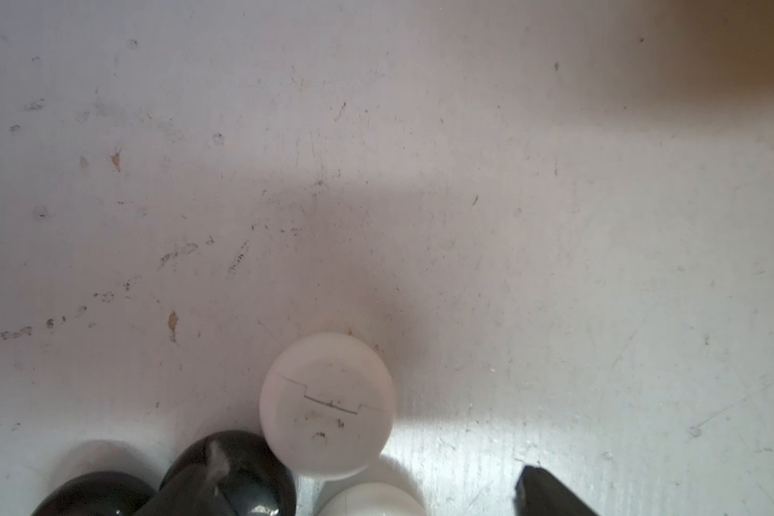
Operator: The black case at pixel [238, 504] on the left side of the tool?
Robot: yes
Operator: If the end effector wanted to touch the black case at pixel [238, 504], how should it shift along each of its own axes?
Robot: left: 4.4 cm, down: 3.1 cm, forward: 1.6 cm
